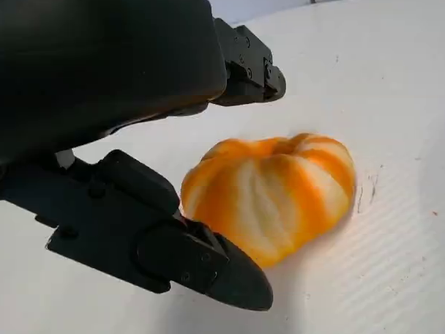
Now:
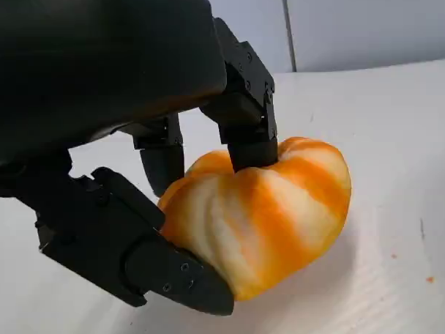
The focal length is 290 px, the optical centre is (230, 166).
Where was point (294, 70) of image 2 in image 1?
[313, 1]
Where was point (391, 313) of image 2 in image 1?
[433, 272]
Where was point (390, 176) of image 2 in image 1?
[429, 122]
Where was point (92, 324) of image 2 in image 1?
[147, 294]
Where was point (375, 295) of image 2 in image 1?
[415, 254]
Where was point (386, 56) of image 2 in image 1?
out of view
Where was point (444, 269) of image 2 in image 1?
out of view
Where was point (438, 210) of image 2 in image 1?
out of view
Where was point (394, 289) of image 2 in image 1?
[436, 247]
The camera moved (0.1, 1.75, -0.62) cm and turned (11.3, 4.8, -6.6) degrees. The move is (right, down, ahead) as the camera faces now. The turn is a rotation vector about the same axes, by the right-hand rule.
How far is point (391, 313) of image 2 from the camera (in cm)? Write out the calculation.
Same point in image 1: (433, 272)
Lens distortion: small
Without the rotation = (433, 272) rotated by (-11.3, -4.8, 6.6) degrees = (400, 358)
Parallax in y = 358 − 313 = 45 px
Pixels from centre = 358 − 166 = 192 px
Depth = (focal length × move down − pixels from centre × move ahead) / parallax = (290 × 1.75 − 192 × (-0.62)) / 45 = (507.5 − (-119.04)) / 45 = 626.54 / 45 = 13.9 cm
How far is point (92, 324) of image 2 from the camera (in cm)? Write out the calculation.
Same point in image 1: (147, 294)
Lens distortion: small
Without the rotation = (147, 294) rotated by (-11.3, -4.8, 6.6) degrees = (88, 362)
Parallax in y = 362 − 324 = 38 px
Pixels from centre = 362 − 166 = 196 px
Depth = (focal length × move down − pixels from centre × move ahead) / parallax = (290 × 1.75 − 196 × (-0.62)) / 38 = (507.5 − (-121.52)) / 38 = 629.02 / 38 = 16.6 cm
